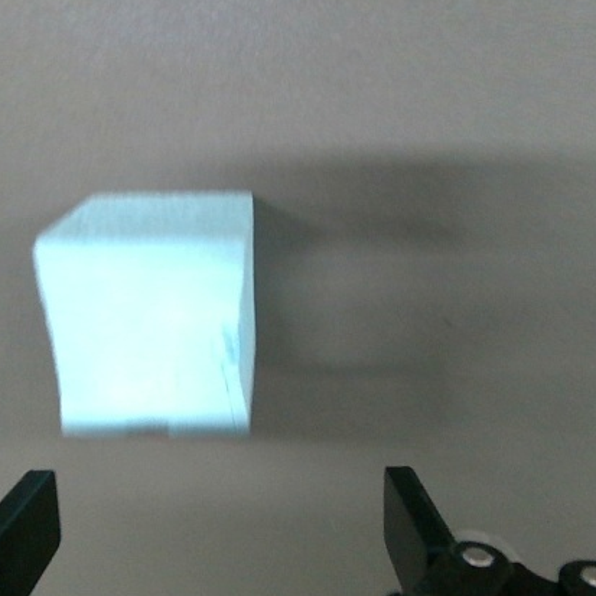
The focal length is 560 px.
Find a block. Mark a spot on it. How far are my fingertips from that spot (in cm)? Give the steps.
Where the fingertips would meet: at (223, 504), depth ~ 16.4 cm
Block: at (143, 273), depth ~ 15.2 cm
Ahead = object depth - fingertip depth = 15.2 - 16.4 = -1.2 cm
Right of the fingertips ~ -2.1 cm
Down from the fingertips ~ -6.8 cm
Straight-line distance = sqrt(ahead**2 + right**2 + down**2) = sqrt((-1.2)**2 + (-2.1)**2 + (-6.8)**2) = 7.2 cm
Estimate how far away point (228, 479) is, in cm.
24.2
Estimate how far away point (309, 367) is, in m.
0.222
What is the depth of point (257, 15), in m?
0.179
